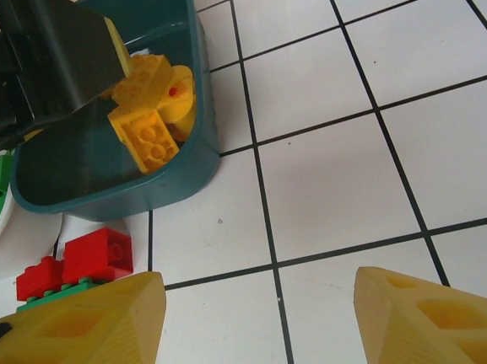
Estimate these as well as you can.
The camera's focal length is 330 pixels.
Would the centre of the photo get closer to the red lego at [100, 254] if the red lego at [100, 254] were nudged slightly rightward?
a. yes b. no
a.
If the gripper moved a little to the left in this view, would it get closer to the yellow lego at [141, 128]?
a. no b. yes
b.
